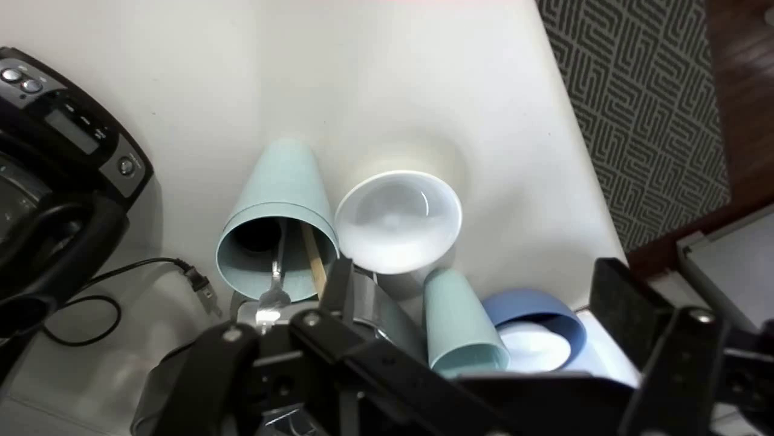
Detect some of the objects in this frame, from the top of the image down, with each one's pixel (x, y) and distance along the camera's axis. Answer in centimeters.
patterned gray rug: [637, 75]; 142.4 cm
black coffee maker: [71, 174]; 36.0 cm
light blue cup: [286, 181]; 34.1 cm
white bowl: [399, 221]; 48.8 cm
wooden stick: [317, 267]; 34.0 cm
black power cord: [198, 282]; 49.9 cm
metal spoon: [271, 302]; 32.0 cm
blue bowl: [541, 307]; 54.9 cm
light blue cup: [462, 339]; 44.9 cm
white oval object: [532, 347]; 56.0 cm

